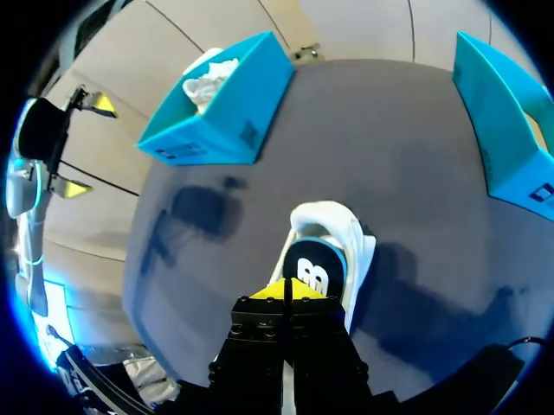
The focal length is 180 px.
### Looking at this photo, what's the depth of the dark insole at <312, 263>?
~0.140 m

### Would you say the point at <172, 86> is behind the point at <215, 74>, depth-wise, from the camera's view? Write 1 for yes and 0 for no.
1

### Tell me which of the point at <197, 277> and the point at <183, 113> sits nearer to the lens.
the point at <197, 277>

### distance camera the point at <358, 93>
~0.278 m

